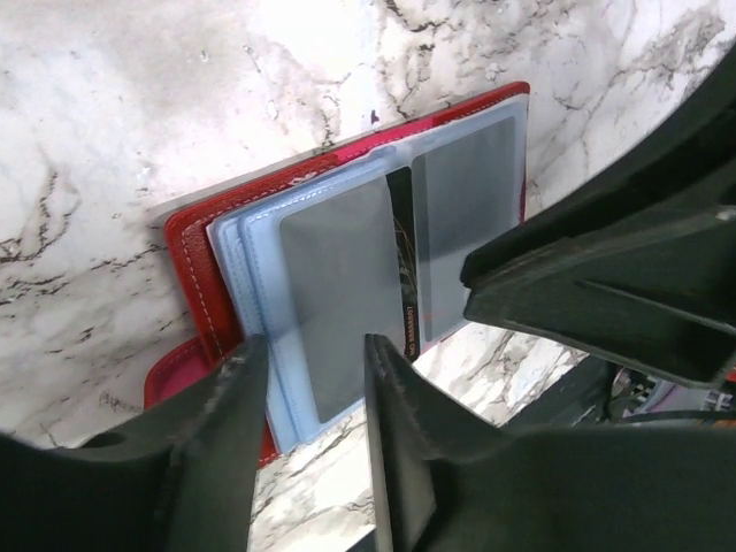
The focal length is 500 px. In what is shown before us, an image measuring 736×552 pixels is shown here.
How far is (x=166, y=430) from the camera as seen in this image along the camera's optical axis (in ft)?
0.250

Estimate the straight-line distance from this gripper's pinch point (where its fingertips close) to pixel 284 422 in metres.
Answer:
0.042

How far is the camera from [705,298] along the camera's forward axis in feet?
0.513

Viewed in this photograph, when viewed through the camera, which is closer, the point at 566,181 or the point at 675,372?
the point at 675,372

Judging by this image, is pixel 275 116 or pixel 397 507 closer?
pixel 397 507

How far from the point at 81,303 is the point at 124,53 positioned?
0.204 feet

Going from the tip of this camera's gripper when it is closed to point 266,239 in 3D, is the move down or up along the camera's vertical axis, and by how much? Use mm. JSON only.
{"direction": "up", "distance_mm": 31}

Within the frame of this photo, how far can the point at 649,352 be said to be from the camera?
0.167 meters

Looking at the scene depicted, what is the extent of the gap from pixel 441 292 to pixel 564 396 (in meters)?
0.216

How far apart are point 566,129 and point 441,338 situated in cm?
12.1

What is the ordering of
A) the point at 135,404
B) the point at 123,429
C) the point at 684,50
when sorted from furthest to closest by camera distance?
the point at 684,50
the point at 135,404
the point at 123,429

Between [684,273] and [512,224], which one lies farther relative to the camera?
[512,224]

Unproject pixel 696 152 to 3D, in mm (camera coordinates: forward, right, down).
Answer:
(153, 98, -37)

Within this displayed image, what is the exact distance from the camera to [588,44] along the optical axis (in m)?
0.233

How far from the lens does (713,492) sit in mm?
33

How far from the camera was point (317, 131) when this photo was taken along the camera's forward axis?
0.154 m

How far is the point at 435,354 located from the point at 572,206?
0.102 m

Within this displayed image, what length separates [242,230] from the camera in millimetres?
136

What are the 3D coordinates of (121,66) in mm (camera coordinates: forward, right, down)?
(112, -57, -49)

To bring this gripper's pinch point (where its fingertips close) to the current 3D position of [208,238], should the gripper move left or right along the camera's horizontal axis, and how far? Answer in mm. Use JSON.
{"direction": "left", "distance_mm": 29}

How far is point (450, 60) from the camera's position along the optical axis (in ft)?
0.589

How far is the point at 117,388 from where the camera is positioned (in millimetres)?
139

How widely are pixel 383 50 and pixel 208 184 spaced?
0.234 ft

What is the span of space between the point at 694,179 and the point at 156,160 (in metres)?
0.154

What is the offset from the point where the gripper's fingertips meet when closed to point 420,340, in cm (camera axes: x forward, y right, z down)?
(6.1, 3.6, 0.7)

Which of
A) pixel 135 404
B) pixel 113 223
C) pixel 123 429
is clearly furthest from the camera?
pixel 135 404

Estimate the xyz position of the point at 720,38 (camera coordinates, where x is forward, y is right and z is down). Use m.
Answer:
(0.326, 0.223, -0.151)
